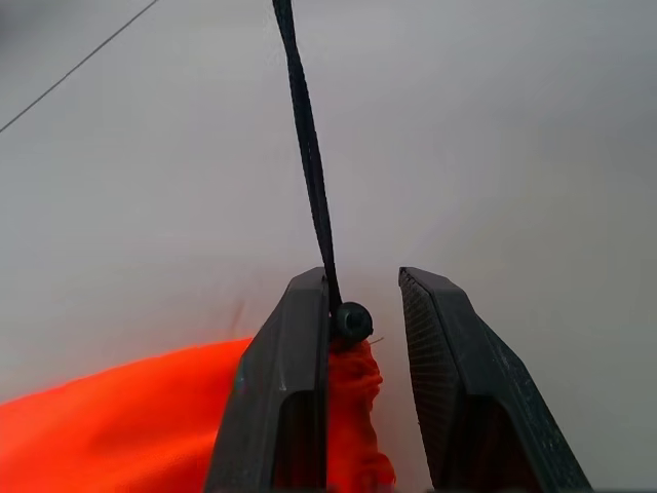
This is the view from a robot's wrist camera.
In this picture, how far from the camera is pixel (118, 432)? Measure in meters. ~0.101m
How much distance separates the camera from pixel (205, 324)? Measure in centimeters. ~13.1cm
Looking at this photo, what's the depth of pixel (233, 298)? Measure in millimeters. ~136mm
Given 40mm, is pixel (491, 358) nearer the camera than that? no
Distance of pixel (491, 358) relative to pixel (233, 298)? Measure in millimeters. ~92mm
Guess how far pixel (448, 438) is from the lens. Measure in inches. ~2.6in
